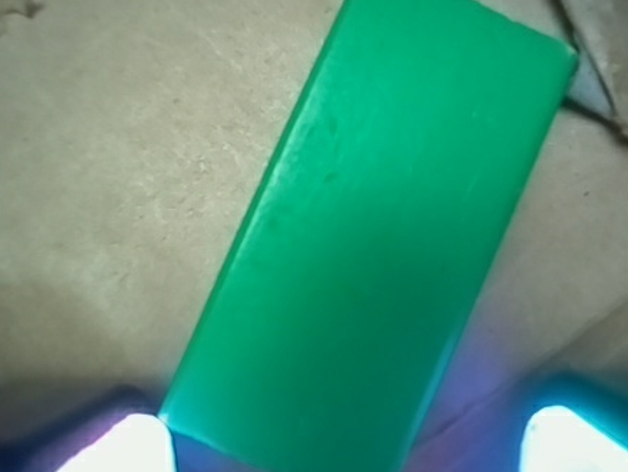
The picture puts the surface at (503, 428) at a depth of 8.5 cm.
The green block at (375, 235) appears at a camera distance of 7.4 cm.
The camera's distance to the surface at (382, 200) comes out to 7.4 cm.
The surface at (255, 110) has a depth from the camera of 8.8 cm.
